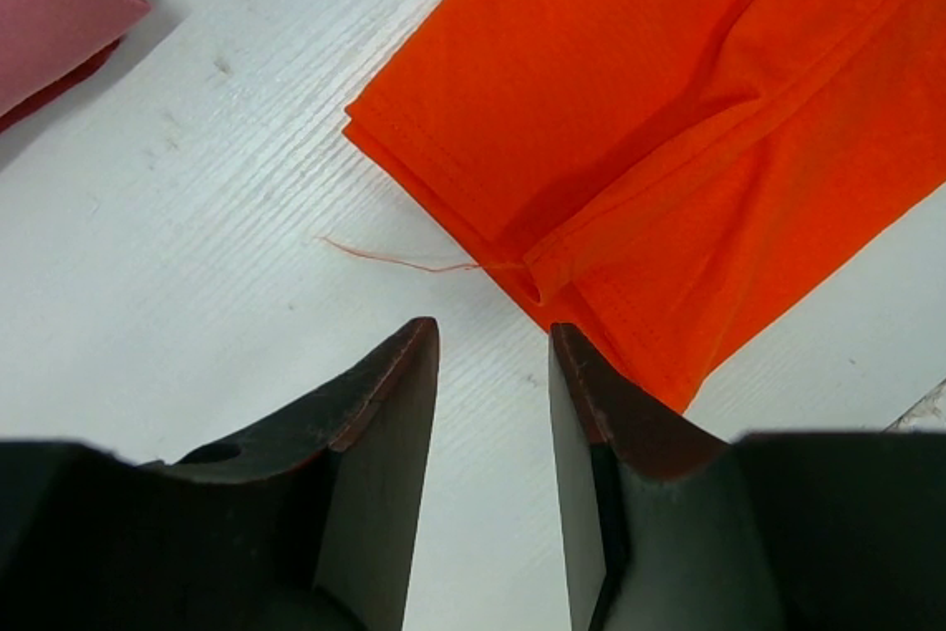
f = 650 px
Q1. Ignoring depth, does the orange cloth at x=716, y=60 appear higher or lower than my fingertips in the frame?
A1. higher

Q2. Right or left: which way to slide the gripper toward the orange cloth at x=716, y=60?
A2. right

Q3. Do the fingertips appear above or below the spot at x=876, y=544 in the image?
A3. above

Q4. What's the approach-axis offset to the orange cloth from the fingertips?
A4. 14.6 cm

